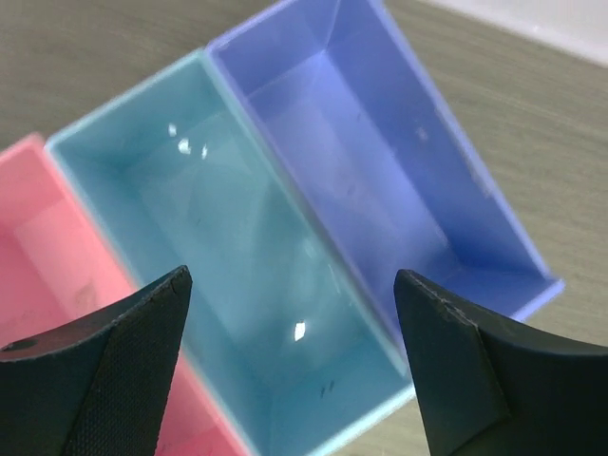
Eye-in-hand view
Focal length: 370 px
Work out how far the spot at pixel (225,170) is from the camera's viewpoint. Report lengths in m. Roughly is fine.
0.22 meters
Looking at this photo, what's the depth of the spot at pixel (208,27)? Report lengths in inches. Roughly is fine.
9 inches
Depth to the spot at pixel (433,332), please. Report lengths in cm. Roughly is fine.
11 centimeters
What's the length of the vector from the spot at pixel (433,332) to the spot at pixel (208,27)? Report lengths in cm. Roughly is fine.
21 centimeters
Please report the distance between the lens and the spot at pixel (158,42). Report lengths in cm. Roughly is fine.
22 centimeters
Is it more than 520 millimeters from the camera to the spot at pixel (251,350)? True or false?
false
